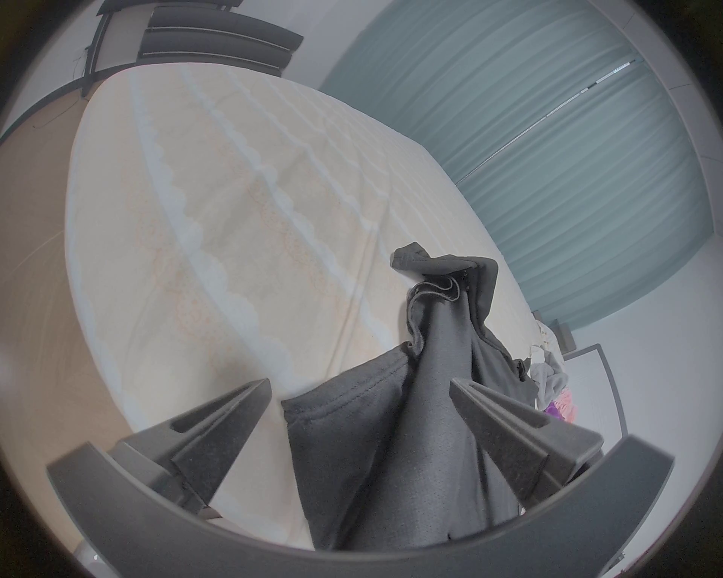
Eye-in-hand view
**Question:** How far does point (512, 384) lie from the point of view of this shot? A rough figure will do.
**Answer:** 0.28 metres

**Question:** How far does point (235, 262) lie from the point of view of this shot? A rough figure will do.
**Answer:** 0.10 metres

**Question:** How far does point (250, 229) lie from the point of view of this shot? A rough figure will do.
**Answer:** 0.11 metres

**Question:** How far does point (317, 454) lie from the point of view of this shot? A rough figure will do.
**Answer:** 0.08 metres

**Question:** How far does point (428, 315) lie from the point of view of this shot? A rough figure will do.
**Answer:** 0.17 metres

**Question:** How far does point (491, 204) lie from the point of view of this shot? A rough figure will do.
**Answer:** 1.24 metres

